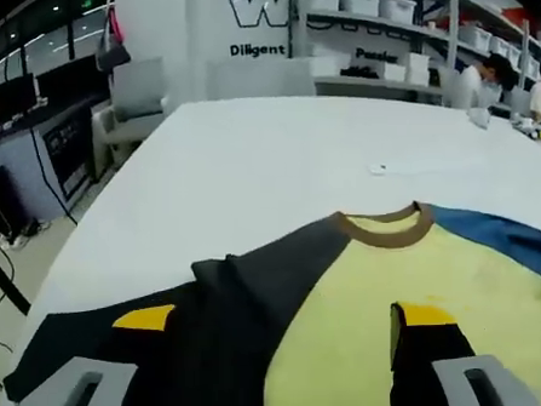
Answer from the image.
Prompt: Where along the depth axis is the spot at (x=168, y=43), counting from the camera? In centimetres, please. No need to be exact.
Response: 178

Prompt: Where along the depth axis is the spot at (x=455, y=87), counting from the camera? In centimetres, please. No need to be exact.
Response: 126

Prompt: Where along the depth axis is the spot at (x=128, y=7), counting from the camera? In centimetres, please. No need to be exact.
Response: 152

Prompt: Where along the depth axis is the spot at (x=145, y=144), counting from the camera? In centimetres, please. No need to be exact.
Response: 54

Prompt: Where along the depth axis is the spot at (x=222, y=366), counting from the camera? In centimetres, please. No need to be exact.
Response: 16

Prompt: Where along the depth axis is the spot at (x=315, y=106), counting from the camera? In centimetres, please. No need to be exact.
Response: 77

